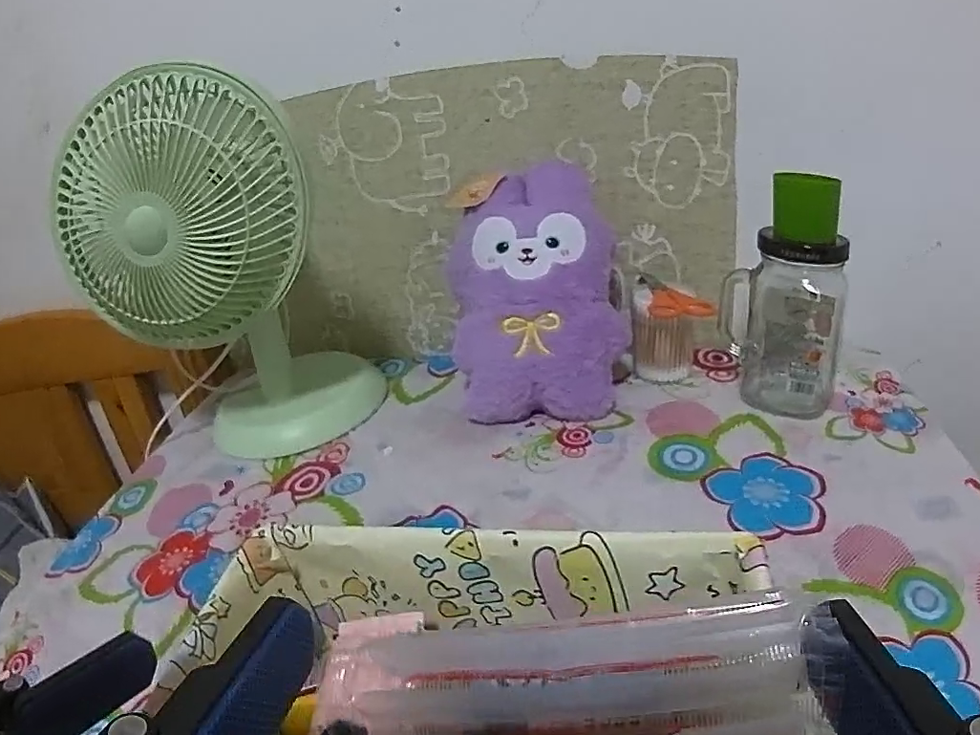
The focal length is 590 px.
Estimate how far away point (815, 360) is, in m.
0.41
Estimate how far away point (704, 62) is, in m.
0.43
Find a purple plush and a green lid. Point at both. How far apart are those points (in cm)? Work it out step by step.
Purple plush: pixel (542, 335), depth ≈ 43.6 cm
Green lid: pixel (807, 202), depth ≈ 36.6 cm
Gap in the image plane ≈ 20.9 cm
Depth gap = 43.6 - 36.6 = 7.0 cm
Total distance = √(gap in the image plane² + depth gap²) = √(20.9² + 7.0²) = 22.0 cm
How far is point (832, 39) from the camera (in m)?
0.40
